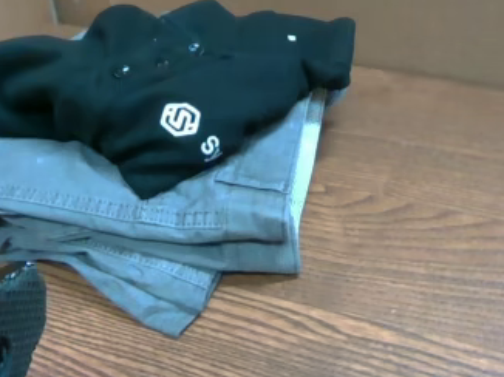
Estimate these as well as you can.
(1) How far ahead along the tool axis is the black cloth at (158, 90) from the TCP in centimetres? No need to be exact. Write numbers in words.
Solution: Twenty-two centimetres
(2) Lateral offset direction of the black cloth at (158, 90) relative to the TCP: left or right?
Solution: Left
